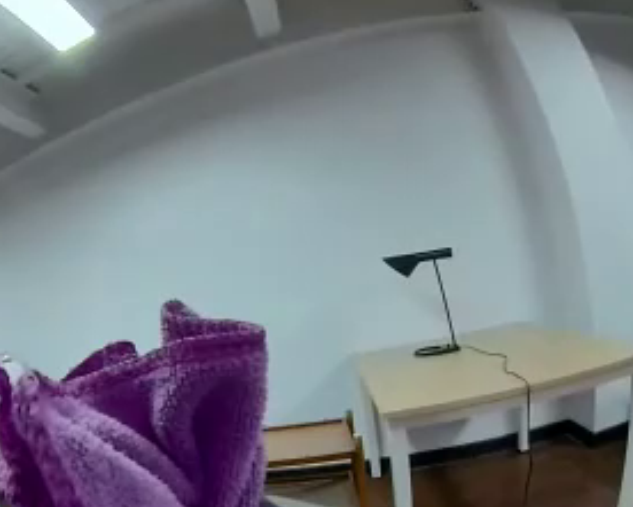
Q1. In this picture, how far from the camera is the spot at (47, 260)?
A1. 5.9 ft

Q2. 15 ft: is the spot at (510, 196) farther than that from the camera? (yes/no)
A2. No

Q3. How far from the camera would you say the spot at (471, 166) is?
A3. 6.5 ft

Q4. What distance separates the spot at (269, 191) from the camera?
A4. 6.3 ft

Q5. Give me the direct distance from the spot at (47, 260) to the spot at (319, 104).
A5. 6.4 ft

